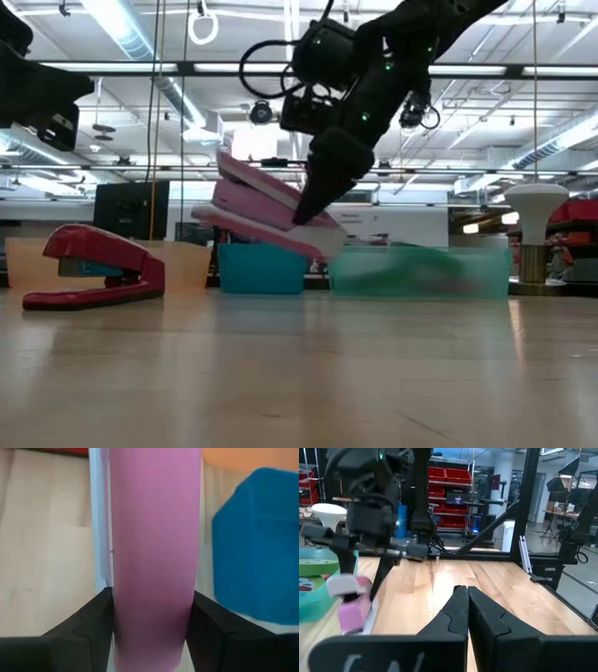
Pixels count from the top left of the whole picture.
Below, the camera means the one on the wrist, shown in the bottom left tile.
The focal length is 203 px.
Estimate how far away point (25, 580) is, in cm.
18.3
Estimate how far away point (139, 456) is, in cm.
6.4
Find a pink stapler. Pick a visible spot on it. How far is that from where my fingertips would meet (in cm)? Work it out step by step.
Where the fingertips would meet: at (147, 595), depth: about 10.9 cm
Pink stapler: at (155, 547), depth: about 7.2 cm
Ahead = object depth - fingertip depth = 7.2 - 10.9 = -3.7 cm
Right of the fingertips: about -0.1 cm
Down from the fingertips: about -2.4 cm
Distance = sqrt(ahead^2 + right^2 + down^2) = sqrt((-3.7)^2 + (-0.1)^2 + (-2.4)^2) = 4.4 cm
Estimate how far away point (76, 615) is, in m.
0.072
